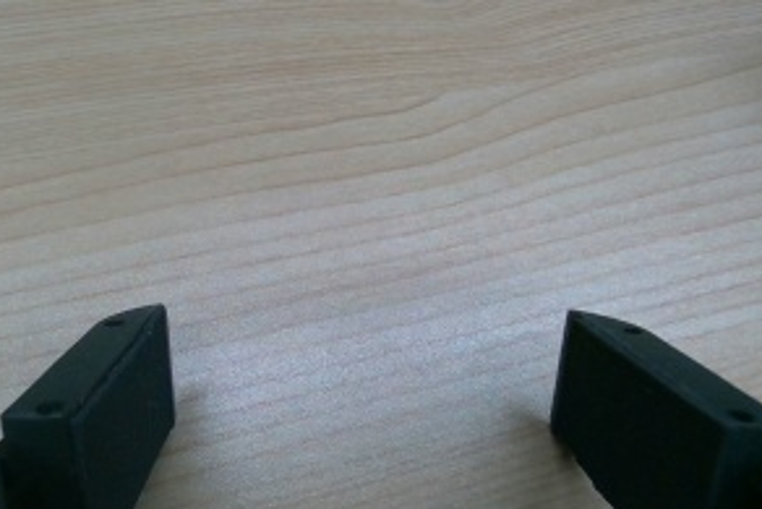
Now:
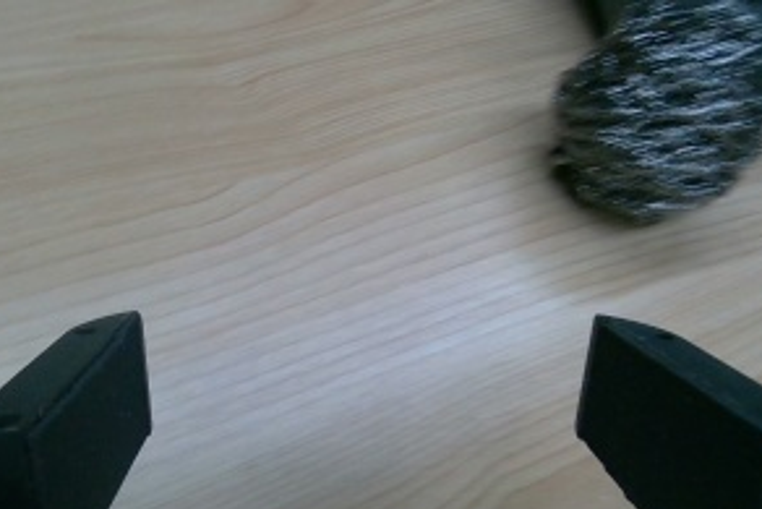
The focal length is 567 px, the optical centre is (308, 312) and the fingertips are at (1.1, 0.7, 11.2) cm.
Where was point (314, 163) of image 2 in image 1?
[538, 79]
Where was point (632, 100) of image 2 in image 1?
out of view
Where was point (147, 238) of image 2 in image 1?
[333, 149]
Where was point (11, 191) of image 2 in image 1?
[171, 84]
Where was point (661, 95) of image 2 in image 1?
out of view
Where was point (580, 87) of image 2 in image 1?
out of view
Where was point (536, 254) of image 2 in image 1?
out of view
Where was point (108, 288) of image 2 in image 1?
[286, 203]
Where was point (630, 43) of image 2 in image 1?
out of view
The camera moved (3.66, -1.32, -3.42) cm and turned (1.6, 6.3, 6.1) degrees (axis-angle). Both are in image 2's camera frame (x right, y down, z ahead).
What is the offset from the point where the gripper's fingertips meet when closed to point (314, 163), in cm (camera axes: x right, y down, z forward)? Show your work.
Match in image 1: (538, 79)
Lens distortion: small
Without the rotation = (538, 79) rotated by (-1.6, -6.3, -6.1) degrees = (443, 86)
Disparity in x = 443 - 314 = 129 px
Pixels from centre = 443 - 308 = 135 px
Depth = (focal length * move right - pixels from centre * move ahead) / disparity = (567 * 3.66 - 135 * (-3.42)) / 129 = (2075.22 - (-461.7)) / 129 = 2536.92 / 129 = 19.7 cm
Right of the camera = (x - centre x) * depth / focal length = (314 - 308) * 19.7 / 567 = 0.2 cm
Down from the camera = (y - centre y) * depth / focal length = (163 - 312) * 19.7 / 567 = -5.2 cm
Offset = (right, down, depth) - fingertips = (0.2, -5.2, 19.7) - (1.1, 0.7, 11.2) = (-0.9, -5.9, 8.5) cm
Between the fingers? no
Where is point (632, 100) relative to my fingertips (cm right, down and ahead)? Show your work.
Match in image 1: out of view, so can't triangulate
Estimated depth ≈ 16.1 cm
Right of the camera = (x - centre x) * depth / focal length = (632 - 308) * 16.1 / 567 = 9.2 cm
Down from the camera = (y - centre y) * depth / focal length = (100 - 312) * 16.1 / 567 = -6.0 cm
Offset = (right, down, depth) - fingertips = (9.2, -6.0, 16.1) - (1.1, 0.7, 11.2) = (8.1, -6.7, 4.9) cm
Between the fingers? no
